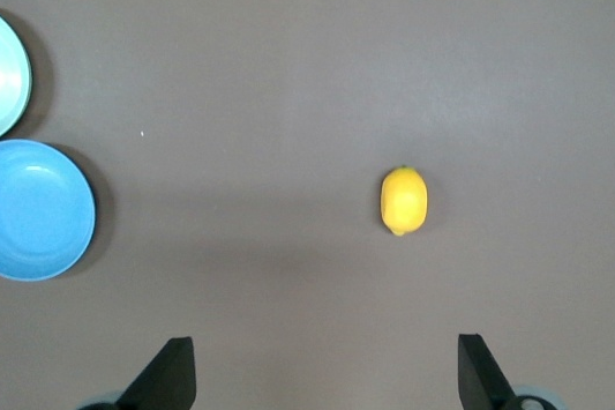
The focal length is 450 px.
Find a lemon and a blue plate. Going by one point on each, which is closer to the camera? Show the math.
Lemon: at (403, 187), depth ≈ 57.3 cm
Blue plate: at (38, 201), depth ≈ 63.3 cm
Depths: 57.3 < 63.3
Closer: lemon
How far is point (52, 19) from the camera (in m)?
0.616
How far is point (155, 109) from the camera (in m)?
0.627
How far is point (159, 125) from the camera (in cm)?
62.9
